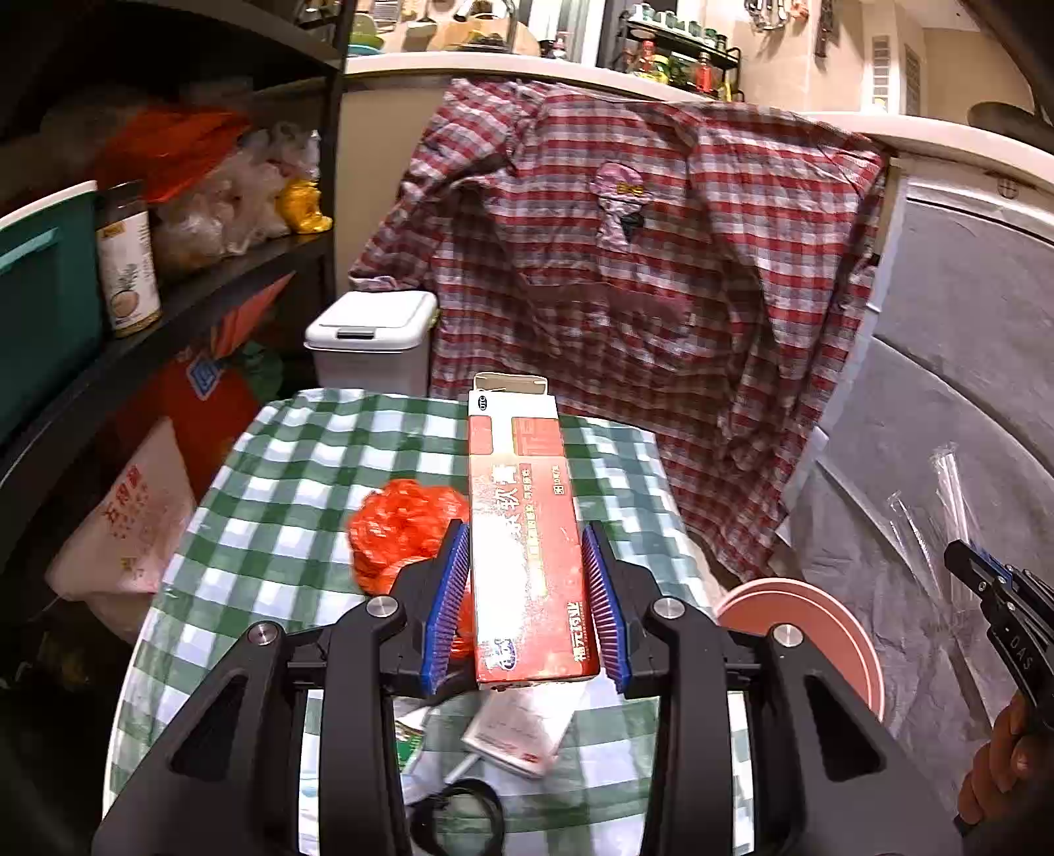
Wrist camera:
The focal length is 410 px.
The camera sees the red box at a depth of 4.7 inches.
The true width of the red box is 1.3 inches.
